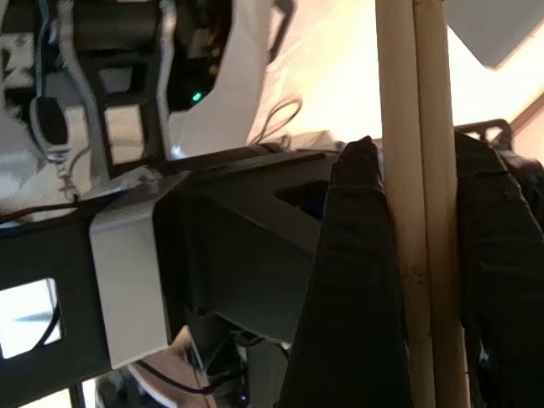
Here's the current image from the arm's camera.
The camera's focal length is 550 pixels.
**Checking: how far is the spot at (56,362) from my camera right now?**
around 48.5 cm

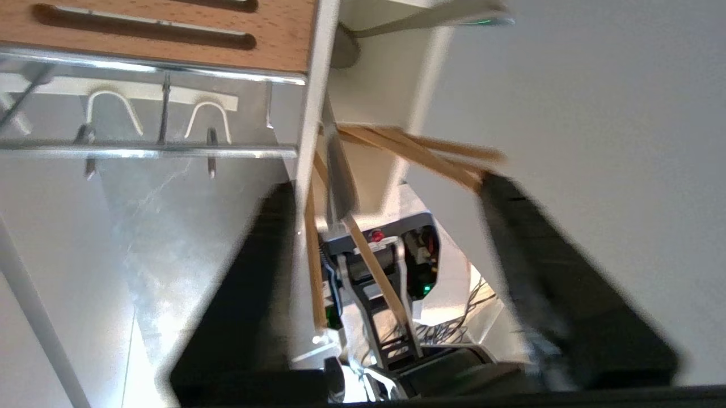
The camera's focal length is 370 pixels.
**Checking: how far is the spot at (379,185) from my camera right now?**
around 27.9 cm

